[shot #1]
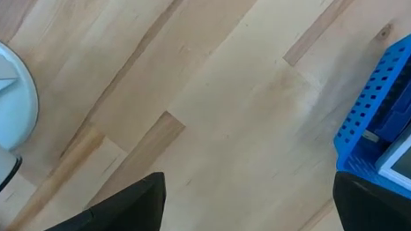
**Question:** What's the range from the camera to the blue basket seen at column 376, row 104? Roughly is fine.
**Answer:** Around 18 centimetres.

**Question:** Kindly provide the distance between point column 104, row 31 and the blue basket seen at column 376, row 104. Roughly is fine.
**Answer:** Looks like 21 centimetres.

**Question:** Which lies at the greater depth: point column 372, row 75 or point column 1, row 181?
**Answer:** Point column 372, row 75 is deeper.

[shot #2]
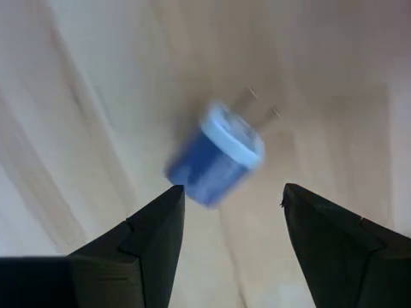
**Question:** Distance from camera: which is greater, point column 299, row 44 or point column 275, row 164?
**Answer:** Point column 275, row 164, it's more distant.

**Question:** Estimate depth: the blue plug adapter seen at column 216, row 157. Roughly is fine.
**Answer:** 11 centimetres.

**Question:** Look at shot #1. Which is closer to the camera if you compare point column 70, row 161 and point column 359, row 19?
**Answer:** Point column 359, row 19, it seems.

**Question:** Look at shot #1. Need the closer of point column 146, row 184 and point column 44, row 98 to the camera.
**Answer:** Closer: point column 146, row 184

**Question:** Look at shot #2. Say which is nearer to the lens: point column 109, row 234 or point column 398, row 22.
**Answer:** Point column 109, row 234, by the look of it.

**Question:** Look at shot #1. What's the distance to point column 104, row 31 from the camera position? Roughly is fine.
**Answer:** The camera is 24 centimetres from point column 104, row 31.

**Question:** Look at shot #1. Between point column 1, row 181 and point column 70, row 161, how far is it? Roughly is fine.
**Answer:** I'd say 9 centimetres.

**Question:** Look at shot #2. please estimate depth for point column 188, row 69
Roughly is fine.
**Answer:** The depth is 13 centimetres.

